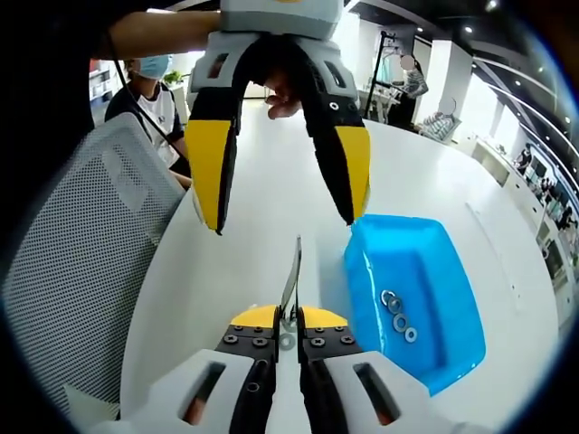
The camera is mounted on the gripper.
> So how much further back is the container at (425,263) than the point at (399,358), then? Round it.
7 cm
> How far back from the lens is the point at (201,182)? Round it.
7 cm
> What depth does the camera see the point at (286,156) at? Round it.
34 cm
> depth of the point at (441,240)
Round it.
17 cm
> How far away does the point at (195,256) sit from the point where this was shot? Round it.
19 cm
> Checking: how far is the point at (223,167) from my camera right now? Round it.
7 cm
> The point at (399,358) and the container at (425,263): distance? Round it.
12 cm
